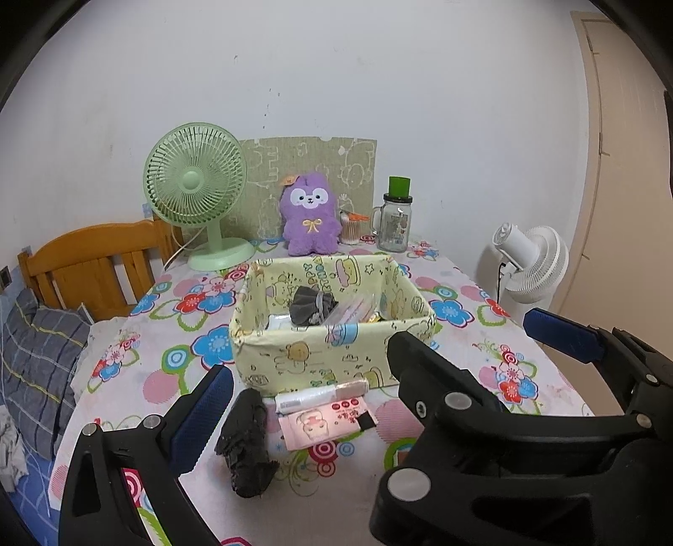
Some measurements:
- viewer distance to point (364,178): 0.668 metres
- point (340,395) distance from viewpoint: 0.245 metres
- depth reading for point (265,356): 0.221 metres
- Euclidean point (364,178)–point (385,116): 0.196 metres
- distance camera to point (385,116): 0.580 metres
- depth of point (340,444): 0.220 metres
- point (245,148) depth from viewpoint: 0.567 metres
